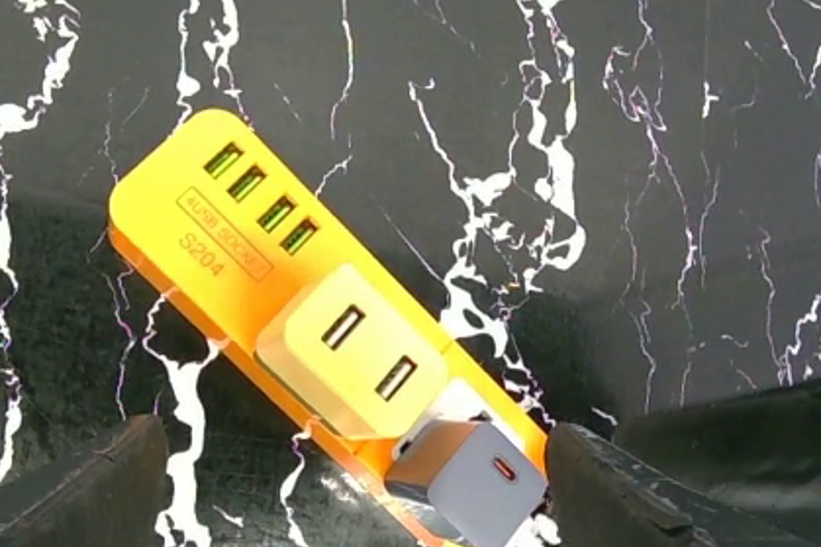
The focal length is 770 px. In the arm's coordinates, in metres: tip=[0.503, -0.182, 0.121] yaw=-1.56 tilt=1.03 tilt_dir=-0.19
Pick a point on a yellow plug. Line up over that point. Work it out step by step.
Yellow plug: at (339, 346)
Where the gripper would land: (254, 447)
Offset right in the picture ≈ 0.005 m
Offset up in the picture ≈ 0.025 m
Picture right, in the arm's axes = (cos(yaw), sin(yaw)) = (cos(-1.56), sin(-1.56)) = (0.011, -1.000)
Picture up, in the arm's axes = (-sin(yaw), cos(yaw)) = (1.000, 0.011)
Move = offset right × picture right + offset up × picture up = 0.005 × (0.011, -1.000) + 0.025 × (1.000, 0.011) = (0.025, -0.005) m
Goal = tip + move = (0.503, -0.182) + (0.025, -0.005) = (0.528, -0.187) m
Distance to move = √(0.025² + (-0.005)²) = 0.025 m
Already lined up (within 0.02 m)? 0.025 ≥ 0.02, so no
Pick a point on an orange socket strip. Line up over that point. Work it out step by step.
Orange socket strip: at (214, 218)
Where the gripper would land: (254, 447)
Offset right in the picture ≈ -0.019 m
Offset up in the picture ≈ 0.065 m
Picture right, in the arm's axes = (cos(yaw), sin(yaw)) = (cos(-1.56), sin(-1.56)) = (0.011, -1.000)
Picture up, in the arm's axes = (-sin(yaw), cos(yaw)) = (1.000, 0.011)
Move = offset right × picture right + offset up × picture up = -0.019 × (0.011, -1.000) + 0.065 × (1.000, 0.011) = (0.065, 0.020) m
Goal = tip + move = (0.503, -0.182) + (0.065, 0.020) = (0.568, -0.162) m
Distance to move = √(0.065² + 0.020²) = 0.068 m
Already lined up (within 0.02 m)? 0.068 ≥ 0.02, so no
